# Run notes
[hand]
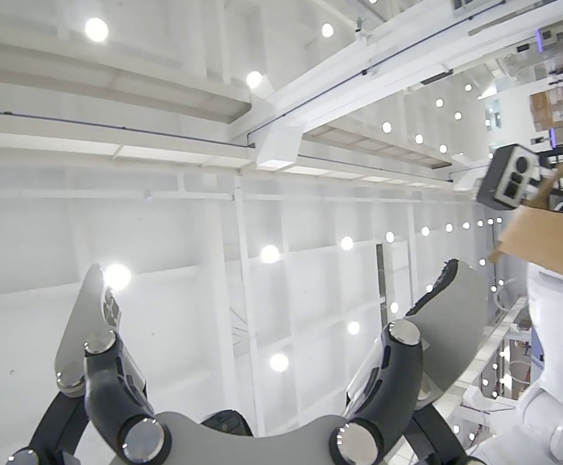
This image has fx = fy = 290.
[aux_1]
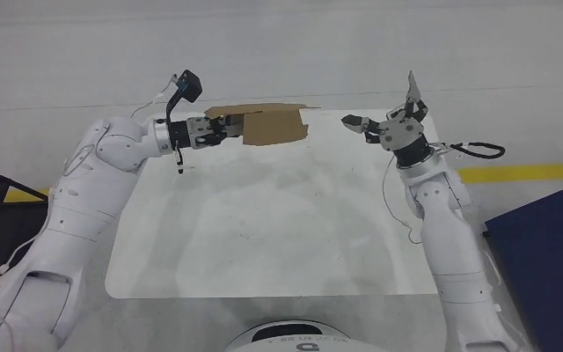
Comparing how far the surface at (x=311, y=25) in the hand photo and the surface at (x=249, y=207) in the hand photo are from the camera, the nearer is the surface at (x=249, y=207) in the hand photo.
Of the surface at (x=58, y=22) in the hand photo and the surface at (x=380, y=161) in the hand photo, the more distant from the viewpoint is the surface at (x=380, y=161) in the hand photo.
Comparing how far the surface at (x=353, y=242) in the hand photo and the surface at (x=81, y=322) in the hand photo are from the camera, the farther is the surface at (x=353, y=242) in the hand photo.
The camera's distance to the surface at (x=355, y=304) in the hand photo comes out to 4.77 metres.
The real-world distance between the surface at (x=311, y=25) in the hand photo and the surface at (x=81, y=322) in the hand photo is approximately 5.39 metres.
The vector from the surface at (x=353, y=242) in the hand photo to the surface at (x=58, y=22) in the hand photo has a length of 4.50 metres.
